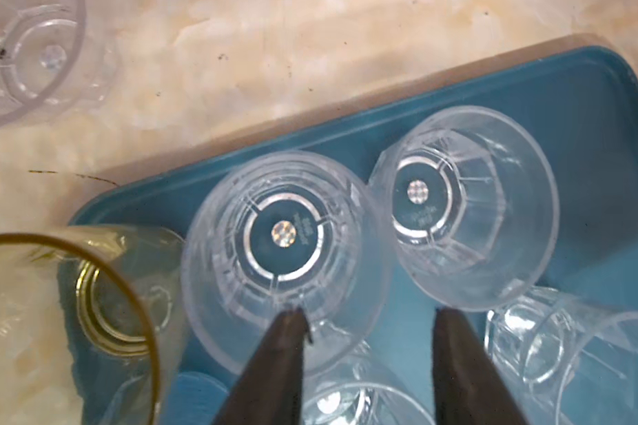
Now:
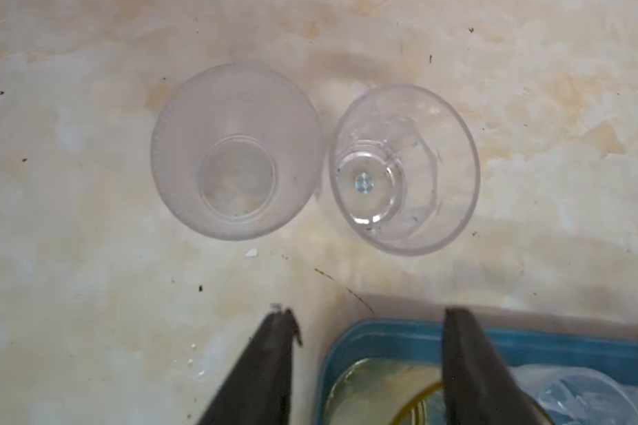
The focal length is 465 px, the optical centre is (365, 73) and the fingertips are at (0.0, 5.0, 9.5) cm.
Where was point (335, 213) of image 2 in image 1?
[34, 104]
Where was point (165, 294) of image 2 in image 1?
out of view
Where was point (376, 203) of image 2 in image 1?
[82, 73]
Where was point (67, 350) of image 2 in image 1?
out of view
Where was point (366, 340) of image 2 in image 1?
[117, 214]
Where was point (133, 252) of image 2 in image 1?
out of view
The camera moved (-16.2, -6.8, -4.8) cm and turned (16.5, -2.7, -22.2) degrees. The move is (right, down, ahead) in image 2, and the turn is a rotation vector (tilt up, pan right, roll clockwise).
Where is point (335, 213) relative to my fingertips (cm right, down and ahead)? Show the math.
In image 1: (34, 104)
Lens distortion: small
Corrected for the turn = (34, 104) rotated by (-16.5, 2.7, 22.2) degrees = (46, 112)
Shift in x = 46 - 335 = -289 px
Pixels from centre = 46 - 365 = -319 px
Depth = (focal length * move right - pixels from centre * move ahead) / shift = (465 * (-16.2) - (-319) * (-4.8)) / (-289) = (-7533 - 1531.2) / (-289) = -9064.2 / (-289) = 31.4 cm
Right of the camera ≈ -2.0 cm
Down from the camera ≈ 8.8 cm
Offset = (right, down, depth) - fingertips = (-2.0, 8.8, 31.4) - (0.0, 5.0, 9.5) = (-2.0, 3.8, 21.9) cm
Between the fingers? no
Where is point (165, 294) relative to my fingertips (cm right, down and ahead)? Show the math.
In image 1: out of view, so can't triangulate
Depth ≈ 27.3 cm
Right of the camera ≈ -11.8 cm
Down from the camera ≈ 12.2 cm
Offset = (right, down, depth) - fingertips = (-11.8, 12.2, 27.3) - (0.0, 5.0, 9.5) = (-11.8, 7.2, 17.8) cm
Between the fingers? no
